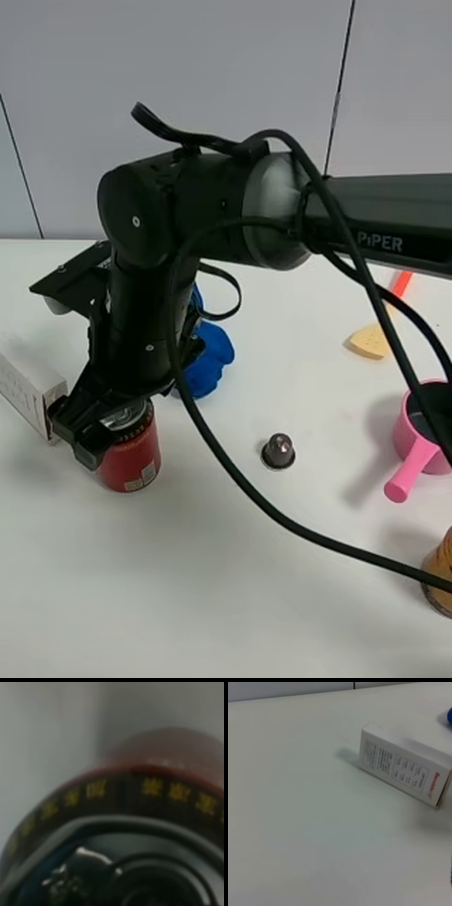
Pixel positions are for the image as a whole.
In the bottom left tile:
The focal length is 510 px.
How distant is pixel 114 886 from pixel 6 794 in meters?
0.128

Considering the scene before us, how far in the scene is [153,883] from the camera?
0.090m

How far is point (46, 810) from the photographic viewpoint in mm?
100

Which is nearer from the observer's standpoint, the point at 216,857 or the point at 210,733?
the point at 216,857

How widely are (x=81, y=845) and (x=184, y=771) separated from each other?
26mm

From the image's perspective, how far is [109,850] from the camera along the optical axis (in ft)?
0.298

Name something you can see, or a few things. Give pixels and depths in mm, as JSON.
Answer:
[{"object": "can", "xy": [142, 875], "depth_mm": 90}]

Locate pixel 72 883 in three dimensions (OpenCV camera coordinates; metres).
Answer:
(-0.007, 0.016, 0.093)

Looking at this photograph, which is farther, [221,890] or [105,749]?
[105,749]

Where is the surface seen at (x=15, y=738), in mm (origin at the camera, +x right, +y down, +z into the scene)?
(-38, -22, 206)

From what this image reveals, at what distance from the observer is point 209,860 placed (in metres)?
0.088

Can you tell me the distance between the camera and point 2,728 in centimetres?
20.6

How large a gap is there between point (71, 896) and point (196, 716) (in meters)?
0.117

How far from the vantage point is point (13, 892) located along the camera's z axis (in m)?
0.096

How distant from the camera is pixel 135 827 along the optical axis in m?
0.089

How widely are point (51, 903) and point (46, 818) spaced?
0.016 metres

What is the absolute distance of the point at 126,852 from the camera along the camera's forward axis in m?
0.090
